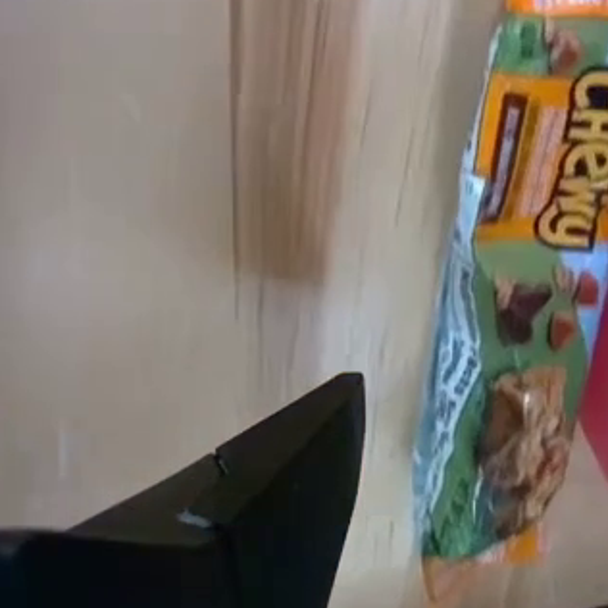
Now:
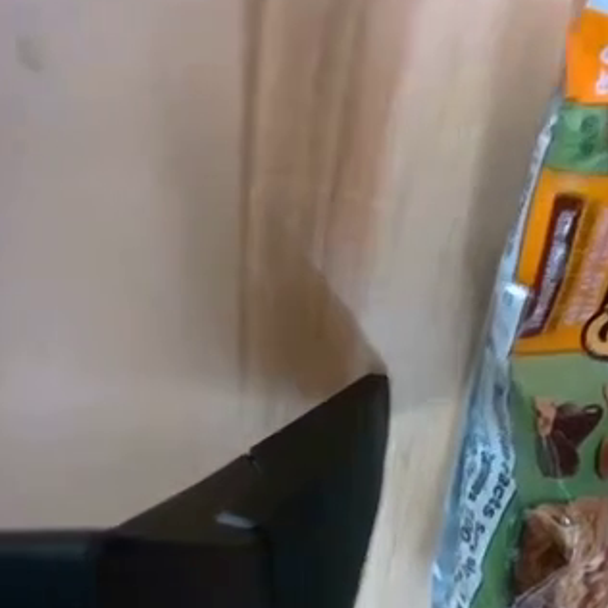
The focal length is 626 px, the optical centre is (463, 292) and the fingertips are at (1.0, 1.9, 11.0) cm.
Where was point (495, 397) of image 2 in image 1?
[462, 284]
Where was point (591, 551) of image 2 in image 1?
[546, 414]
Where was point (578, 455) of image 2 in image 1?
[532, 326]
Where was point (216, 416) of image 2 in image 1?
[219, 304]
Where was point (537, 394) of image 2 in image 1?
[496, 273]
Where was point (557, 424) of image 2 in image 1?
[513, 299]
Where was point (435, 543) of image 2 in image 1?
[416, 431]
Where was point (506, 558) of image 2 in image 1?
[474, 428]
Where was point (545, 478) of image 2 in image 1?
[504, 348]
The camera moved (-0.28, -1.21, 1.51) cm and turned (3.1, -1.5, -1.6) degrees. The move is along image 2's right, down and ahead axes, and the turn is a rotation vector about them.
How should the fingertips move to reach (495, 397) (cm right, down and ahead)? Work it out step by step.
Match in image 1: (462, 284)
Lens distortion: small
Without the rotation = (462, 284) rotated by (-3.1, 1.5, 1.6) degrees = (478, 318)
Disparity in y = 318 - 397 = -79 px
Pixels from centre = 318 - 292 = 26 px
Depth = (focal length * move down - pixels from centre * move ahead) / disparity = (626 * (-1.21) - 26 * 1.51) / (-79) = (-757.46 - 39.26) / (-79) = -796.72 / (-79) = 10.1 cm
Right of the camera = (x - centre x) * depth / focal length = (495 - 463) * 10.1 / 626 = 0.5 cm
Down from the camera = (y - centre y) * depth / focal length = (397 - 292) * 10.1 / 626 = 1.7 cm
From the fingertips = (right, down, depth) - fingertips = (0.5, 1.7, 10.1) - (1.0, 1.9, 11.0) = (-0.5, -0.2, -0.9) cm
Is that point where the fingertips would close? yes
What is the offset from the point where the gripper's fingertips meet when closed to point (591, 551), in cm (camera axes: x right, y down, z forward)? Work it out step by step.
Match in image 1: (546, 414)
Lens distortion: small
Without the rotation = (546, 414) rotated by (-3.1, 1.5, 1.6) degrees = (560, 453)
Disparity in y = 453 - 551 = -98 px
Pixels from centre = 453 - 292 = 161 px
Depth = (focal length * move down - pixels from centre * move ahead) / disparity = (626 * (-1.21) - 161 * 1.51) / (-98) = (-757.46 - 243.11) / (-98) = -1000.57 / (-98) = 10.2 cm
Right of the camera = (x - centre x) * depth / focal length = (591 - 463) * 10.2 / 626 = 2.1 cm
Down from the camera = (y - centre y) * depth / focal length = (551 - 292) * 10.2 / 626 = 4.2 cm
From the fingertips = (right, down, depth) - fingertips = (2.1, 4.2, 10.2) - (1.0, 1.9, 11.0) = (1.1, 2.3, -0.8) cm
Is that point where the fingertips would close? no
